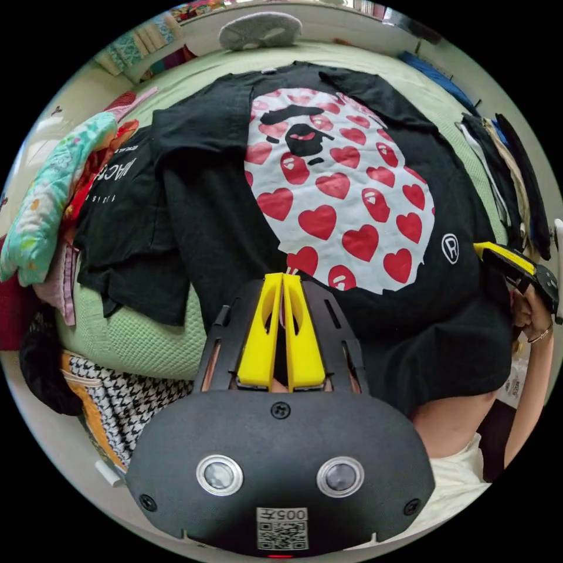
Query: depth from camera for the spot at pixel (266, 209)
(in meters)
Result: From the lens, the spot at pixel (266, 209) is about 0.168 meters away.
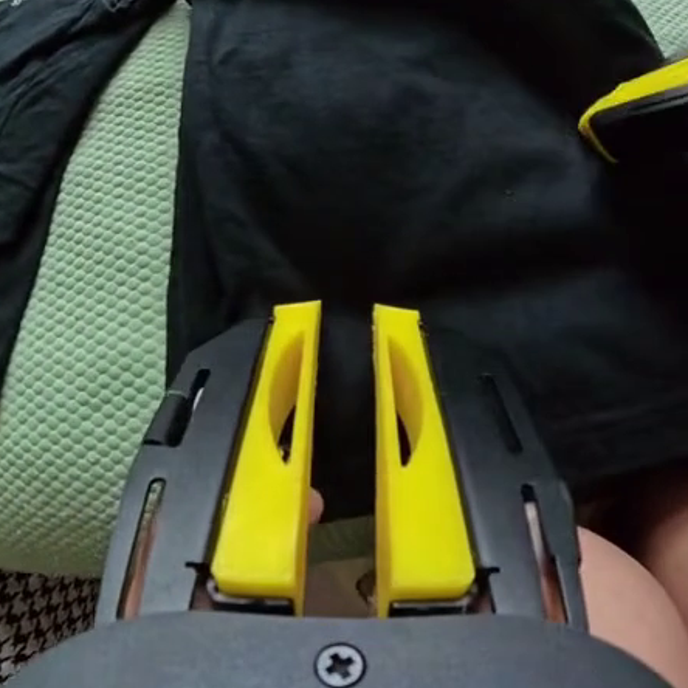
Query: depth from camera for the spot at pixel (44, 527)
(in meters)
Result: From the lens, the spot at pixel (44, 527) is about 0.190 meters away.
